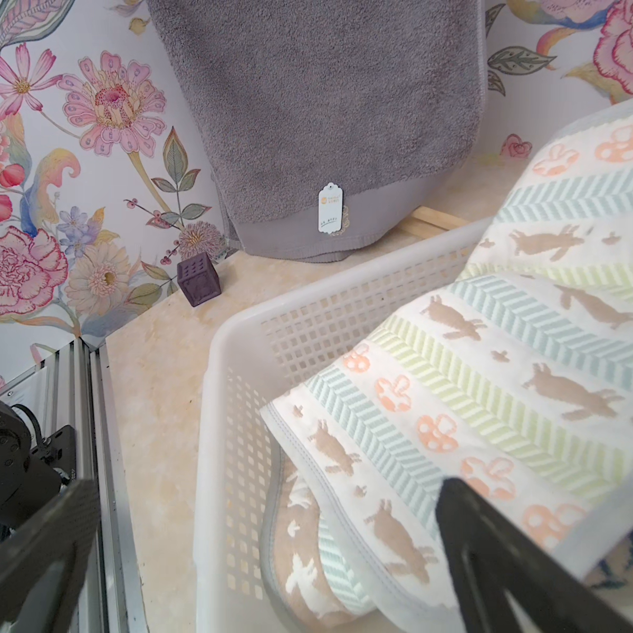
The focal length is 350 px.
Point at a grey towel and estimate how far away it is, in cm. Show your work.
Location: (338, 90)
Opposite edges: (200, 128), (477, 128)
Apparent span = 477 - 200 = 277 px
Physical span ≈ 36.9 cm
Depth = focal length · physical span / apparent span = 350 · 36.9 / 277 = 46.6 cm
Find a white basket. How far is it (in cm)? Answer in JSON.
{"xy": [283, 339], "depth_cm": 36.3}
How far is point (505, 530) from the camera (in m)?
0.073
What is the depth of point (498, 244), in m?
0.286
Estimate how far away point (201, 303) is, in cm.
59.5
